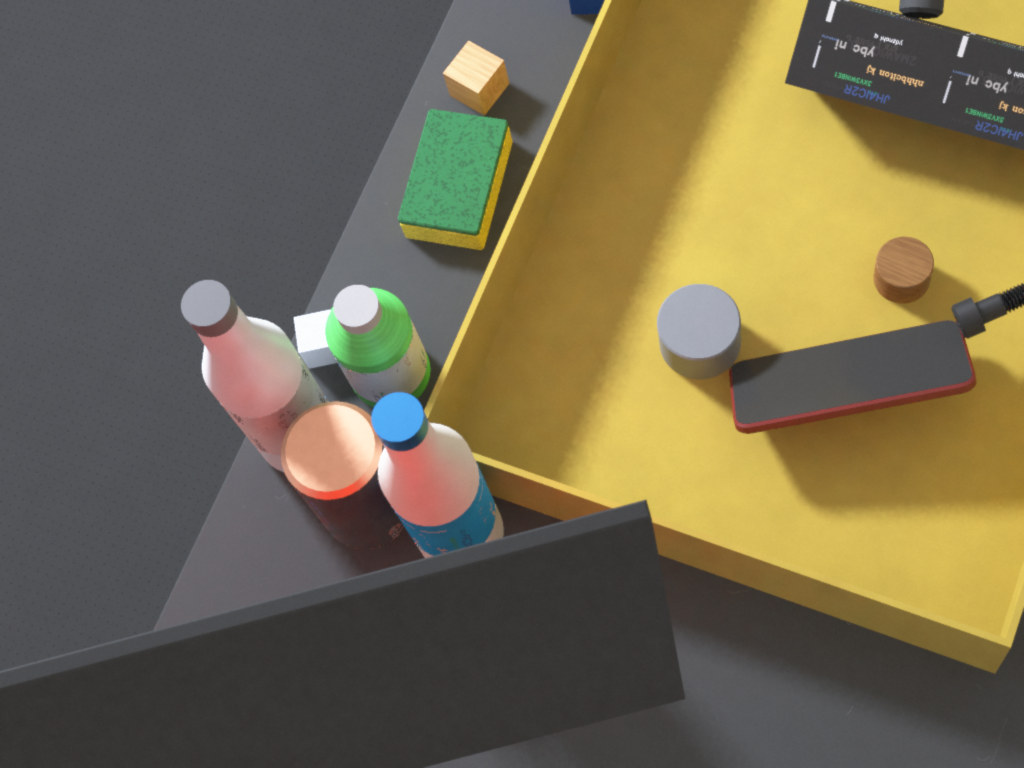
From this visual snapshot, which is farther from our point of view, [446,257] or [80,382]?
[80,382]

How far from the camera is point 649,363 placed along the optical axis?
1233mm

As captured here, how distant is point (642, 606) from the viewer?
2.620 feet

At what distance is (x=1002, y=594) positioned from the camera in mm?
1143

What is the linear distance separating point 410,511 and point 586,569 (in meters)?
0.36

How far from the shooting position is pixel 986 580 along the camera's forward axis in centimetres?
114.7

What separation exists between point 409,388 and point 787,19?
40.4cm

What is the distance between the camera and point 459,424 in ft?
4.05

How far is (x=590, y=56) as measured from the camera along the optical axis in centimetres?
125.6

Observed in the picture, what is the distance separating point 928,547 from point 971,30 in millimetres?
399

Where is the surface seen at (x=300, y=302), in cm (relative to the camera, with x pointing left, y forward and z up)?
(27.0, 223.4, 10.4)

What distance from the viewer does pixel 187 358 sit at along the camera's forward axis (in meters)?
2.23

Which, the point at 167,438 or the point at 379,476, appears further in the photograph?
the point at 167,438

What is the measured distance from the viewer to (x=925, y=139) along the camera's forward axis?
4.162ft

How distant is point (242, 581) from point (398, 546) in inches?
4.39

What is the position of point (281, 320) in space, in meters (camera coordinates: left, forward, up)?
(0.293, 2.229, 0.081)

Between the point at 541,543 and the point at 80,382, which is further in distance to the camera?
the point at 80,382
